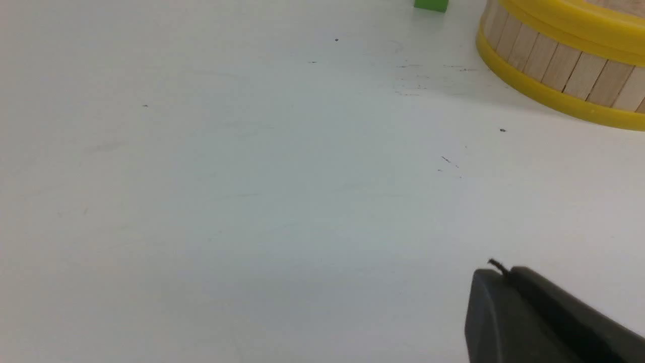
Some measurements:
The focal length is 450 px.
- the steamer basket at column 559, row 65/the surface at column 324, row 57 farther from lens: The surface at column 324, row 57
- depth at the surface at column 580, row 295: 24.5 cm
- the surface at column 213, row 338 depth: 21.6 cm
- the surface at column 619, row 24 depth estimate: 31.5 cm
- depth reading for the surface at column 178, row 97: 35.5 cm
- Euclidean distance the surface at column 324, row 57 to the steamer basket at column 559, row 65: 19.2 cm
